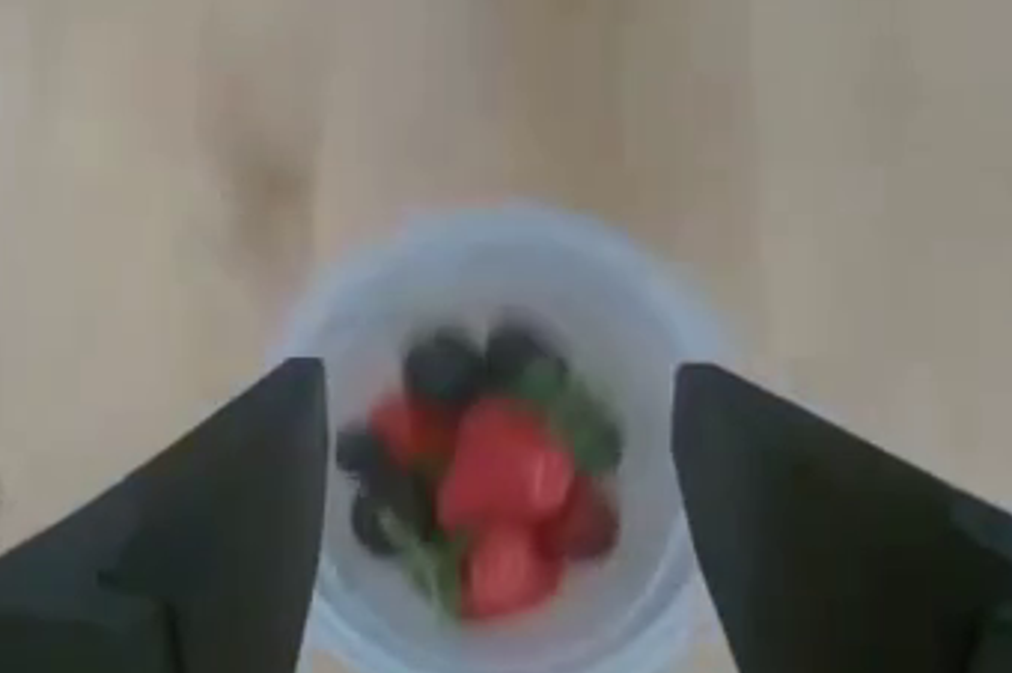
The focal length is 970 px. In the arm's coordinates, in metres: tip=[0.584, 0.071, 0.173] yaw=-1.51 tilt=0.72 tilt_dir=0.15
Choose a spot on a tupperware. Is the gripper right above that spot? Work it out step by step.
Tupperware: at (495, 469)
Spot straight below the gripper: (488, 542)
Offset right in the image ≈ 0.002 m
Offset up in the image ≈ 0.017 m
Image right, in the arm's axes = (cos(yaw), sin(yaw)) = (cos(-1.51), sin(-1.51)) = (0.061, -0.998)
Image up, in the arm's axes = (-sin(yaw), cos(yaw)) = (0.998, 0.061)
Move = offset right × image right + offset up × image up = 0.002 × (0.061, -0.998) + 0.017 × (0.998, 0.061) = (0.017, -0.001) m
New position = tip + move = (0.584, 0.071) + (0.017, -0.001) = (0.601, 0.070) m
Distance to move = √(0.017² + (-0.001)²) = 0.017 m
Lined up (within 0.02 m)? 0.017 < 0.02, so yes
